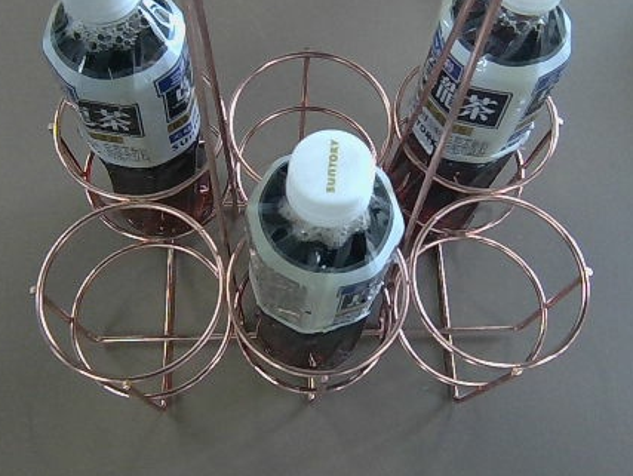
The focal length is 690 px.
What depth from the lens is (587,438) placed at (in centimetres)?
42.6

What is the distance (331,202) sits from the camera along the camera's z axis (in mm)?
257

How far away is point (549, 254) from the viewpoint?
1.530 feet

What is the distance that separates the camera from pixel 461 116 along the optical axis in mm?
338

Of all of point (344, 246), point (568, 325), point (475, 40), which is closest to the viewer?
point (344, 246)

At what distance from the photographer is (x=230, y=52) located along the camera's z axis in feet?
1.651

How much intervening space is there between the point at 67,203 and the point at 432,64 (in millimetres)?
260

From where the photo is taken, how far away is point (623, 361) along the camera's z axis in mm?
445

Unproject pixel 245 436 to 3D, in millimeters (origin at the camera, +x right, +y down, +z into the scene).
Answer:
(-43, 119, 413)

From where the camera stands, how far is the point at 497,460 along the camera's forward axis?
0.418 m

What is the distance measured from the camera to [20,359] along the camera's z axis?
0.419m

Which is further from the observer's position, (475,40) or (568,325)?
(568,325)

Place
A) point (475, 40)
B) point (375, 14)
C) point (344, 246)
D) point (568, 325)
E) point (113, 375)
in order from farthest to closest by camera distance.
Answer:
1. point (375, 14)
2. point (568, 325)
3. point (113, 375)
4. point (475, 40)
5. point (344, 246)

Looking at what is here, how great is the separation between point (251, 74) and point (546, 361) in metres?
0.266

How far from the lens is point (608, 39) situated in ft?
1.741

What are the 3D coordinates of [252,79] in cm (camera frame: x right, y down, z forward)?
(-4.6, -11.5, 49.7)

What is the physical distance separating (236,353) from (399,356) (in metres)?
0.102

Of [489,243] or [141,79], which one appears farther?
[489,243]

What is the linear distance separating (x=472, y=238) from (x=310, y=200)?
0.766 ft

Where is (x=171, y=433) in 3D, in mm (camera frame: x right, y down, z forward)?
(-86, 117, 410)

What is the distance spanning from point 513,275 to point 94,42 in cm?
30.4

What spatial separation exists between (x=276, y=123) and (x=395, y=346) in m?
0.176

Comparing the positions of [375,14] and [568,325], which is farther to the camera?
[375,14]
